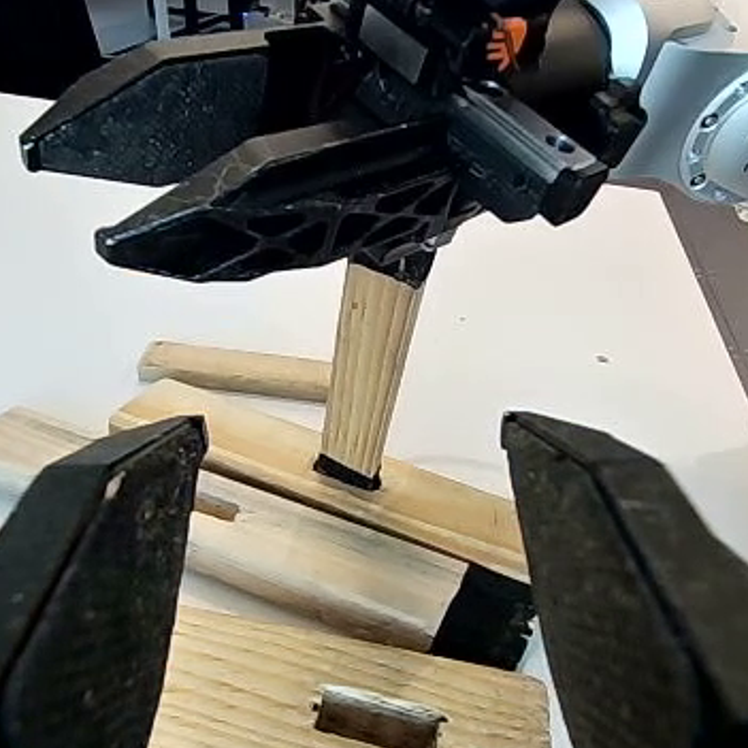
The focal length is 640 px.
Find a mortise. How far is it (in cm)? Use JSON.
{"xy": [393, 723], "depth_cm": 19.2}
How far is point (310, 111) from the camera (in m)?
0.175
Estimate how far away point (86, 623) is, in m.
0.063
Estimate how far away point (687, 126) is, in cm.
20.7
